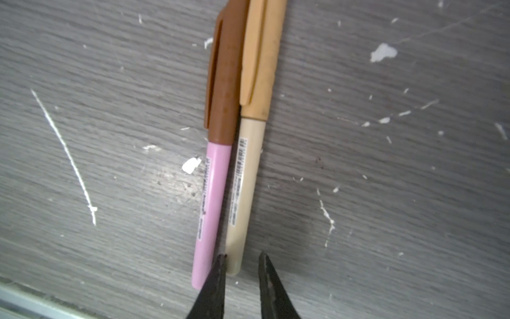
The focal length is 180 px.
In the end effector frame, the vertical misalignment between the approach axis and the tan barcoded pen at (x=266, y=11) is 10.6 cm up.
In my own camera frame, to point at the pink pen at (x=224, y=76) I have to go up.
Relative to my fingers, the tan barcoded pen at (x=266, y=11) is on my right.
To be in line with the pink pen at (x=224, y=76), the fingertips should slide 0.7 cm left.
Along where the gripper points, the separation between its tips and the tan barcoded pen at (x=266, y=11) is 2.8 cm.
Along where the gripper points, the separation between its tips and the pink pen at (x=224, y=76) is 2.4 cm.
